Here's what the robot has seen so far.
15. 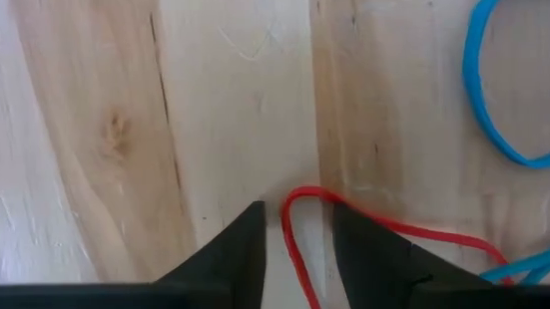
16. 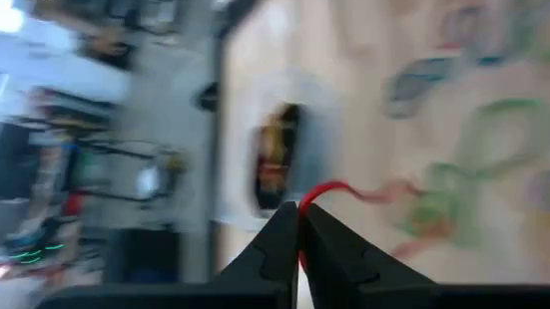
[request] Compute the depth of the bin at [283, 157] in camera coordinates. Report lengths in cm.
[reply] 41.7
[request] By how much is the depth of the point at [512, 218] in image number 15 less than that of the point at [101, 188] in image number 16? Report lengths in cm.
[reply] 356.9
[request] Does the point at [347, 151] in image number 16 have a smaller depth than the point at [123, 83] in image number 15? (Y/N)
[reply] N.
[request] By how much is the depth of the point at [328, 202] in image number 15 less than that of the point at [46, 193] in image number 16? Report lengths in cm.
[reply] 309.1
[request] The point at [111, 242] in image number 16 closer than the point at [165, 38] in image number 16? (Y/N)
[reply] Y.
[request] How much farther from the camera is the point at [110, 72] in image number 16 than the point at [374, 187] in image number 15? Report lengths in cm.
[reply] 443.3
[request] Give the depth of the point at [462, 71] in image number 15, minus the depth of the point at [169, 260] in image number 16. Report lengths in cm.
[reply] -263.3
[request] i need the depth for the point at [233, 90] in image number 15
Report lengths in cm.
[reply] 9.6
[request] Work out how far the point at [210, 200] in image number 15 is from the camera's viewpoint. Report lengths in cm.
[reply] 10.5
